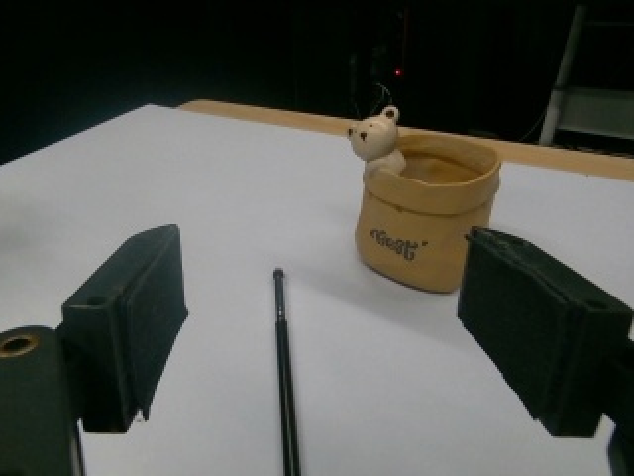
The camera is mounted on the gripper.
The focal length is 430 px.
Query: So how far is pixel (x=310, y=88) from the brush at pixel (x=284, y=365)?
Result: ~150.8 cm
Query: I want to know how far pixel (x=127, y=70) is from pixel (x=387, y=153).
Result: 87.7 cm or so.
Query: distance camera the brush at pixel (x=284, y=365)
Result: 23.2 cm.
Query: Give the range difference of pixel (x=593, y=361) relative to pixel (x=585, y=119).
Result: Approximately -143.1 cm.
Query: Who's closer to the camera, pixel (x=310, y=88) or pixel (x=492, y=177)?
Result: Pixel (x=492, y=177).
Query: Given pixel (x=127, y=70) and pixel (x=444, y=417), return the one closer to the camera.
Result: It's pixel (x=444, y=417).
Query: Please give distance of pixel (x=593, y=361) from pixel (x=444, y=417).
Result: 15.2 cm or so.
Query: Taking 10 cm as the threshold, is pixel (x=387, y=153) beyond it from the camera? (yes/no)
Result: Yes.
